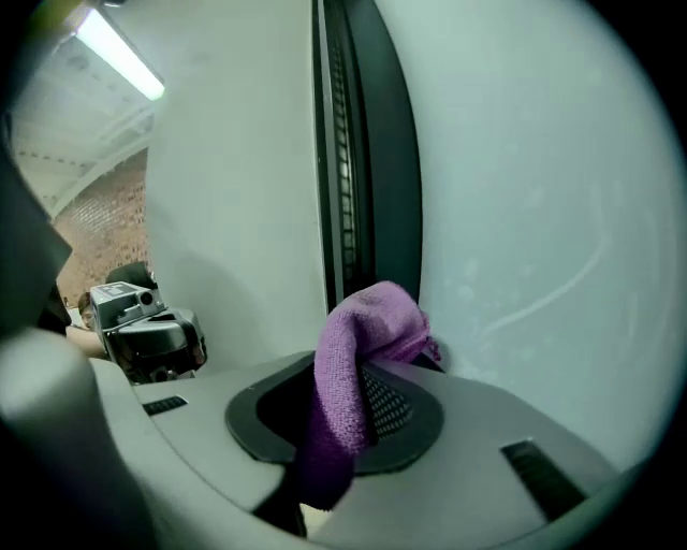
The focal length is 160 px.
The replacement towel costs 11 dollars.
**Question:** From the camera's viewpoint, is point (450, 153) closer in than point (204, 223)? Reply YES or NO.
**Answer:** YES.

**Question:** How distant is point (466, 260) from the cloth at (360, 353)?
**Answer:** 10.9 cm.

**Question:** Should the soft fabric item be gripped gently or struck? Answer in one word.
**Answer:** Gently

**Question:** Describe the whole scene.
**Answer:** A purple cloth hangs over a dark opening in a grey surface, with pale panels and a tall dark vertical strip behind it. On the left there is a grey and black device in front of a brick wall, with a bright light overhead. The view is round with dark corners.

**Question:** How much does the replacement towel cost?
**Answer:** The replacement towel costs 11 dollars.

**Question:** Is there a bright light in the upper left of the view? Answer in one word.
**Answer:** Yes

